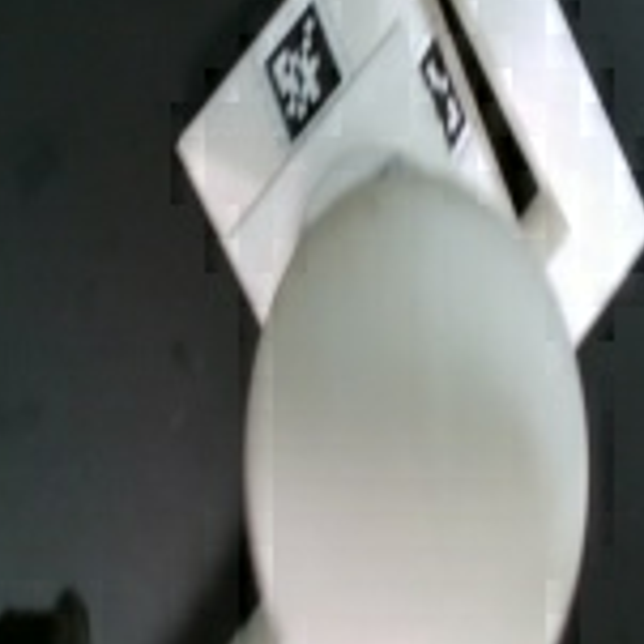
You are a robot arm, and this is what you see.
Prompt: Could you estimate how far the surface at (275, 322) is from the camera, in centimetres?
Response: Around 11.8 cm

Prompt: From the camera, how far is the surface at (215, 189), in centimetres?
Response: Around 22.3 cm

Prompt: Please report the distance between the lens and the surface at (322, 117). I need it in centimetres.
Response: Around 17.3 cm

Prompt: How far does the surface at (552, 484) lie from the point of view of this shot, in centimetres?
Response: Around 10.9 cm

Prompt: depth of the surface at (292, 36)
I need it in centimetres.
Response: Around 21.5 cm

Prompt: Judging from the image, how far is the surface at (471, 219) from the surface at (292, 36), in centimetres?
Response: Around 11.6 cm

